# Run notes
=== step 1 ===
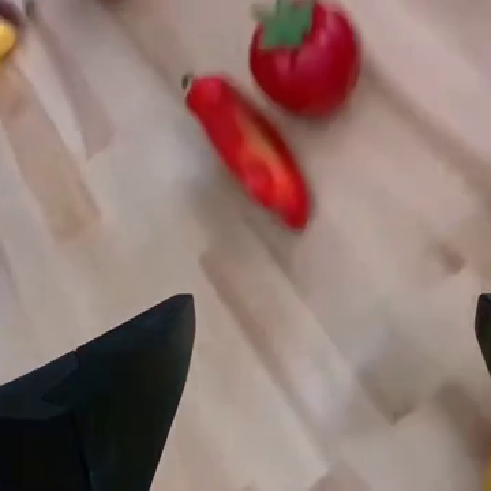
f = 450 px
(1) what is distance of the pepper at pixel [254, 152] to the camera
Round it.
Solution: 27 cm.
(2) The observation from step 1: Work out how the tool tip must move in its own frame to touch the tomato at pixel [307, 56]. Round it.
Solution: Left 1 cm, up 7 cm, forward 17 cm.
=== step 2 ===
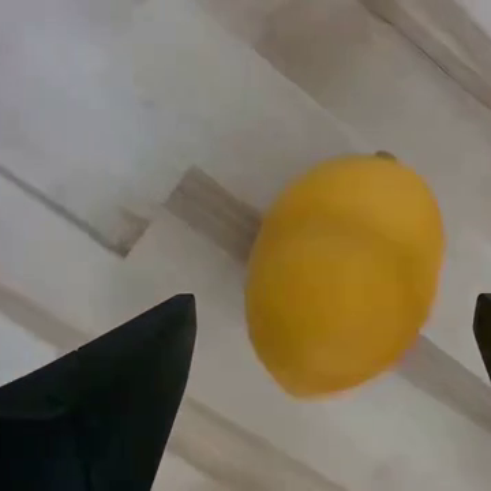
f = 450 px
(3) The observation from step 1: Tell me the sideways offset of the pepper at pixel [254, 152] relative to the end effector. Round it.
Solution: Left 4 cm.
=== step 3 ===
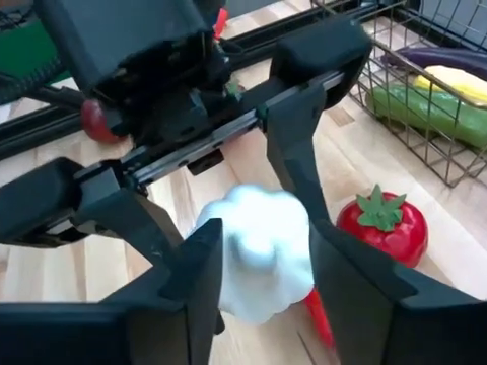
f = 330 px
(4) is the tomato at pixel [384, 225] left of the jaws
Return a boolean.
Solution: False
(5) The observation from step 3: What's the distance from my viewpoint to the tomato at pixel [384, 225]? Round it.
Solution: 24 cm.
